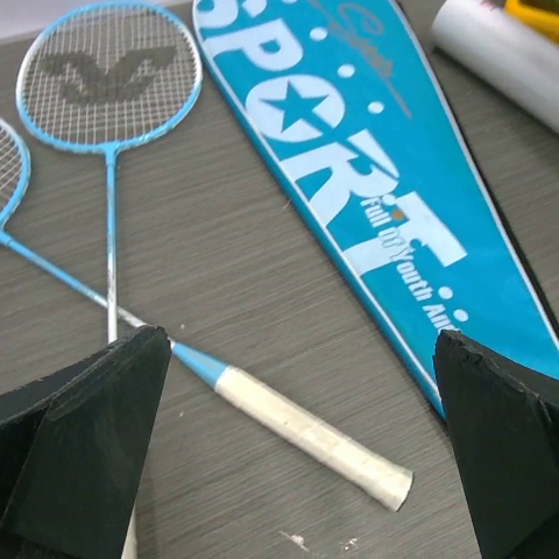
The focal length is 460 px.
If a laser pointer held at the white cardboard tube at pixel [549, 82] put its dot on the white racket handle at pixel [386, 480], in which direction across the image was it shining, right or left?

left

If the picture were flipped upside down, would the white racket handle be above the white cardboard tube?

yes

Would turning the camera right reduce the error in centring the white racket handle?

yes

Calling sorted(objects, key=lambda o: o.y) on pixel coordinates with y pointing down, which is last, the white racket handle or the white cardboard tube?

the white racket handle

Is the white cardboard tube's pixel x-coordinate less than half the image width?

no

